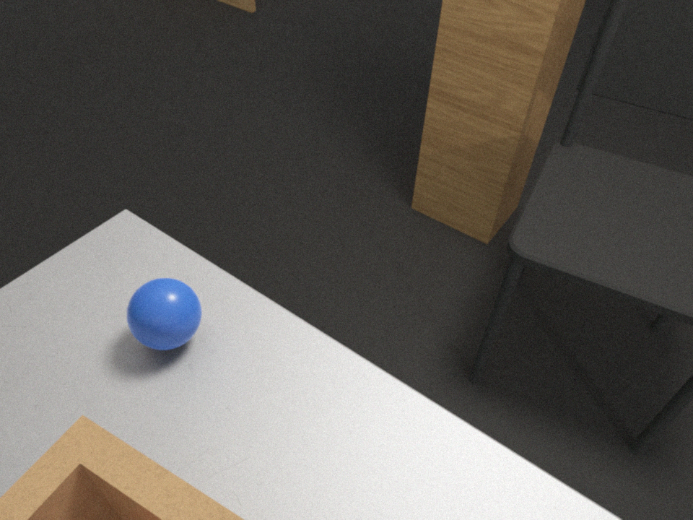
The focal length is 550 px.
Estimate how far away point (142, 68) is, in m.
2.380
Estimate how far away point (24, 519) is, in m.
0.181
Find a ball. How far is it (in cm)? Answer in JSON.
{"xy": [164, 313], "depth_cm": 29.0}
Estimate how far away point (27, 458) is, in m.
0.271
